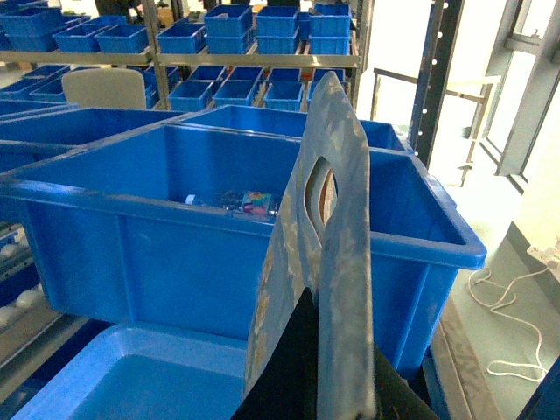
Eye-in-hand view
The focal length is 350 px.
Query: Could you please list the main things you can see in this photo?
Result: Blue bins, shelving, a pale cable, gripper
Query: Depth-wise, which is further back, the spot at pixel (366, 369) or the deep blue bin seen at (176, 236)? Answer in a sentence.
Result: Of the spot at pixel (366, 369) and the deep blue bin seen at (176, 236), the one sitting further away is the deep blue bin seen at (176, 236).
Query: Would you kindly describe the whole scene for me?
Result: A gripper with a worn, pointed finger is in the foreground, in front of large blue bins. Behind them, shelves hold many smaller blue containers, and a pale cable lies loosely on the right.
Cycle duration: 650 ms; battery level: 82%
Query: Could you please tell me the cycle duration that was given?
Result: The cycle duration given is 650 ms.
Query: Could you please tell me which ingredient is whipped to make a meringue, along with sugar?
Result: Egg whites
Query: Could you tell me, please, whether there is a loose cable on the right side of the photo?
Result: Yes, there is.
